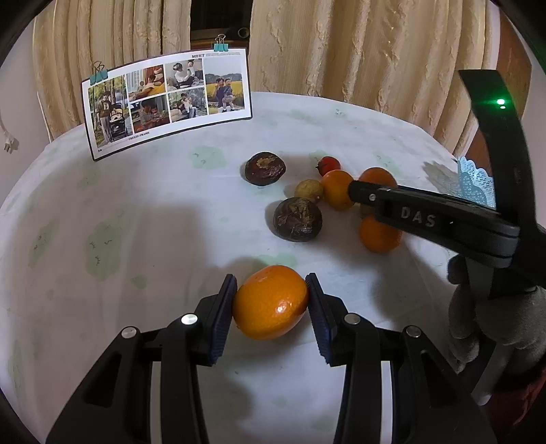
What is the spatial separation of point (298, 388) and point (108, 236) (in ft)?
0.648

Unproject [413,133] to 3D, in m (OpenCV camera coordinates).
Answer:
(0.401, -0.258, 0.452)

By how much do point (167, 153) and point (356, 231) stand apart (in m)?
0.252

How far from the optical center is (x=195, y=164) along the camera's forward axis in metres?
0.235

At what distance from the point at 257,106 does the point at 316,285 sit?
0.403 metres

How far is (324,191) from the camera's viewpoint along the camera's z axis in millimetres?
193

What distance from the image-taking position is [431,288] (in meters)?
0.147

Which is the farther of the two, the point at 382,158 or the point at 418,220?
the point at 382,158

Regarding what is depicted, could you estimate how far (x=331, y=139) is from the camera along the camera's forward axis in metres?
0.316

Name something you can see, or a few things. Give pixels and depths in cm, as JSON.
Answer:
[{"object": "clipped photo card", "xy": [164, 99], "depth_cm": 25.7}]

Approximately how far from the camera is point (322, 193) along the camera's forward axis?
0.191 m

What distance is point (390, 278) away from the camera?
0.504ft

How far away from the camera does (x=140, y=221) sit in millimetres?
169

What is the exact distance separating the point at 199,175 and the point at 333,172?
144mm

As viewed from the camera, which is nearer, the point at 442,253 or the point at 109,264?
the point at 109,264

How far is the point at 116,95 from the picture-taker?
20.9 cm

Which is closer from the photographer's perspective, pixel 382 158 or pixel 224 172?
pixel 224 172

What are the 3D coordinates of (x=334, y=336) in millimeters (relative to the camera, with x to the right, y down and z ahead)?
(24, 42, 68)
